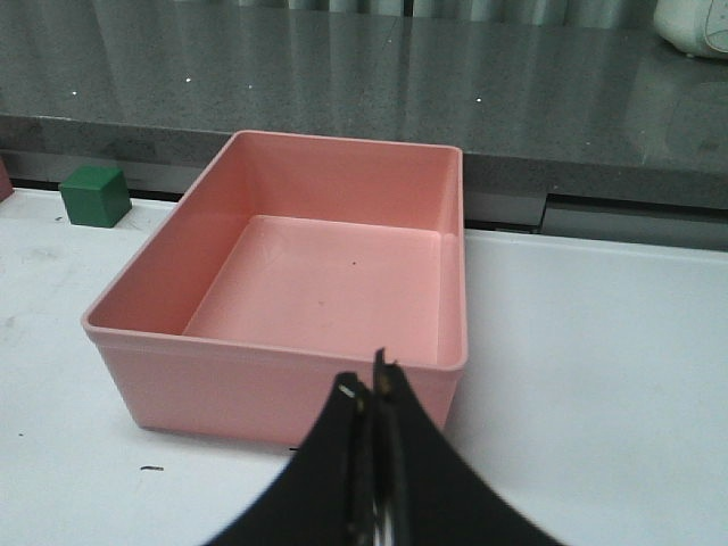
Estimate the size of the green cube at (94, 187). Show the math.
True span ≈ 6.6 cm
Opposite edges: (94, 166), (94, 225)
Span in the image = 225 − 166 = 59 px
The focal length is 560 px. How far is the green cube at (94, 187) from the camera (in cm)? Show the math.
Depth = focal length × true span ÷ span in the image = 560 × 6.6 ÷ 59 = 62.6 cm
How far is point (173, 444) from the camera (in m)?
0.397
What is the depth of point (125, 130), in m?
0.624
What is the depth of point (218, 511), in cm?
35.8
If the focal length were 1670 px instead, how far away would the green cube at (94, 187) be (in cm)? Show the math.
Depth = focal length × true span ÷ span in the image = 1670 × 6.6 ÷ 59 = 186.8 cm
